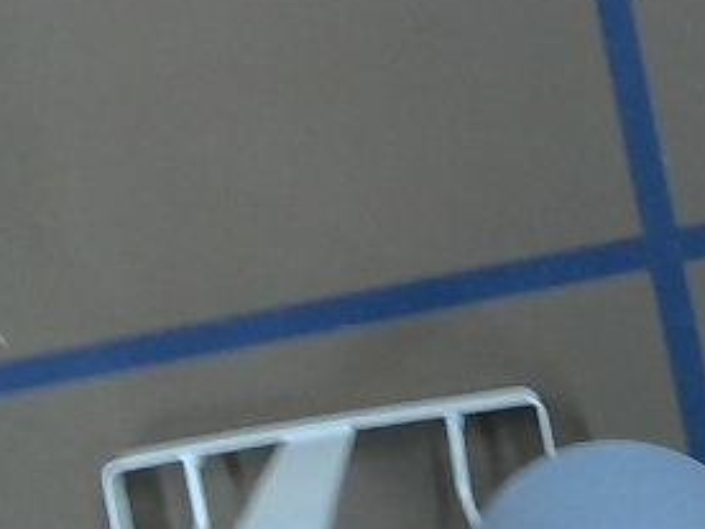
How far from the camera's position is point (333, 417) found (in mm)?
349

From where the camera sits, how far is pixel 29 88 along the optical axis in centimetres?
35.5

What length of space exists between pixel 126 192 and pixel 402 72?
9.0 centimetres

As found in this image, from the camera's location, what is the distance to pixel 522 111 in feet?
1.122

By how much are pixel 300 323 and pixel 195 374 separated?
35 millimetres

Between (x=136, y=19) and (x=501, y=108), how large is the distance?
11.1 centimetres

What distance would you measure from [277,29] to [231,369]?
0.102 meters

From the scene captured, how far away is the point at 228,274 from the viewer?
35.3 cm

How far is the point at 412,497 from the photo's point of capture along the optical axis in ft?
1.166

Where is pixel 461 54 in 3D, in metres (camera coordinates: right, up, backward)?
(0.032, 0.061, -0.343)

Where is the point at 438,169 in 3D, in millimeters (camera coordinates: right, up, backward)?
(25, 28, -345)

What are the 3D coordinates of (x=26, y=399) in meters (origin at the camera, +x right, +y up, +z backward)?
(-0.099, -0.041, -0.361)

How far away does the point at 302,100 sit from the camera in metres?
0.348

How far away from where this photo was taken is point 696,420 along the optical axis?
343 mm

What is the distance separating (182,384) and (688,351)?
0.149 meters

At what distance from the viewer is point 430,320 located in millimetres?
348

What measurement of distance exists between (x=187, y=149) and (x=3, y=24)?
0.067 metres

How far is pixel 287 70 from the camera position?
34.8 cm

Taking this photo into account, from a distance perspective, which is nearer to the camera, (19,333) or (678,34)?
(678,34)
